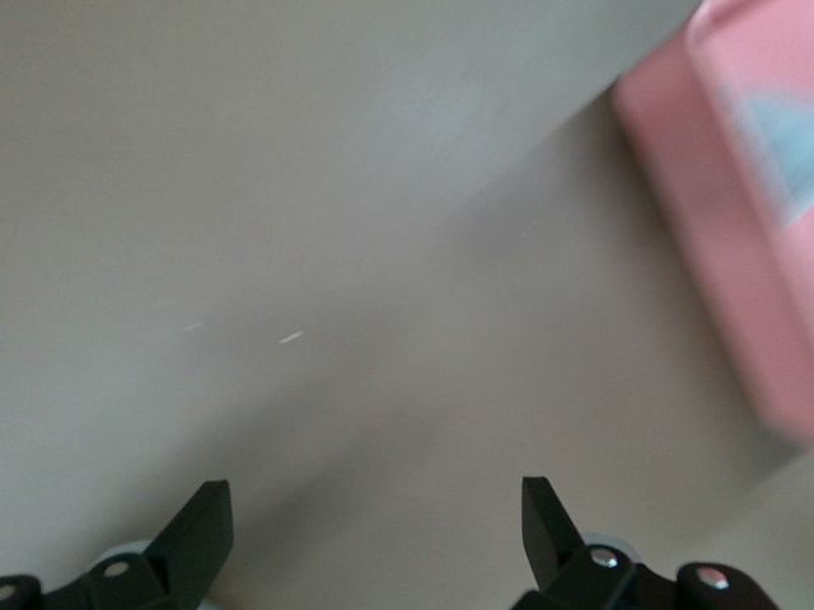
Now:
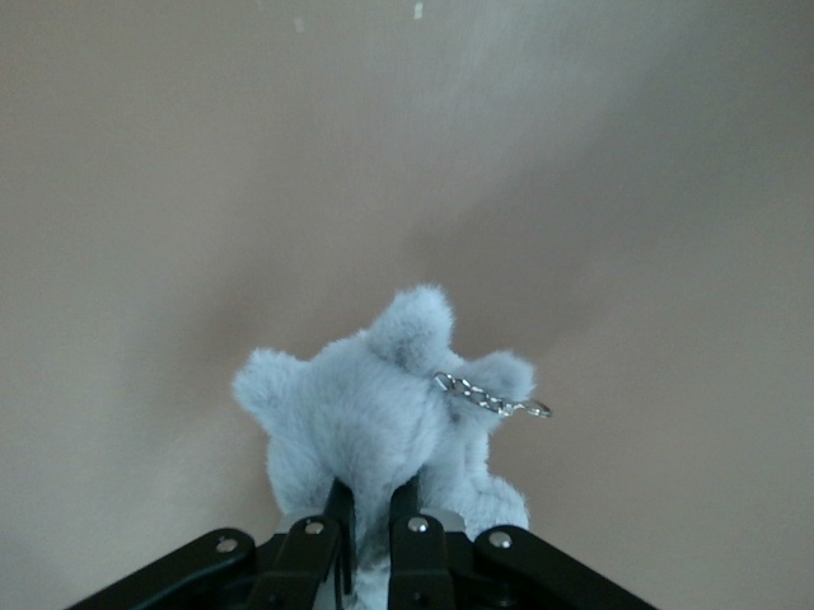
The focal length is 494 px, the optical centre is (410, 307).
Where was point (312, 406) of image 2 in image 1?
out of view
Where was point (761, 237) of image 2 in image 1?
[507, 550]
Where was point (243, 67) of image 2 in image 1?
[128, 353]
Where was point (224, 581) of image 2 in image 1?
on the gripper
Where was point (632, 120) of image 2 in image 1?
[429, 454]
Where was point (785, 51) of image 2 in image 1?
[542, 429]
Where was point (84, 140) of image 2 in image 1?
out of view
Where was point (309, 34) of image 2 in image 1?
[190, 341]
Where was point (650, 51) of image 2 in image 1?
[451, 409]
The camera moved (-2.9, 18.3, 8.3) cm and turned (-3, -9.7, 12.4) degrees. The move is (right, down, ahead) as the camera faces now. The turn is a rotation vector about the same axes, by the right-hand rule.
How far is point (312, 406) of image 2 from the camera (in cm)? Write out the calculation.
Same point in image 1: out of view, so can't triangulate
Depth by eye ≈ 14.6 cm
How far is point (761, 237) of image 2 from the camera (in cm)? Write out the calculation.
Same point in image 1: (507, 550)
Lens distortion: small
With the camera's turn undone = (507, 550) rotated by (3, 9.7, -12.4) degrees = (644, 495)
Parallax in y = 495 − 237 = 258 px
Pixels from centre = 495 − 307 = 188 px
Depth = (focal length × move down − pixels from centre × move ahead) ÷ parallax = (494 × 18.3 − 188 × 8.3) ÷ 258 = (9040.2 − 1560.4) ÷ 258 = 7479.8 ÷ 258 = 29.0 cm
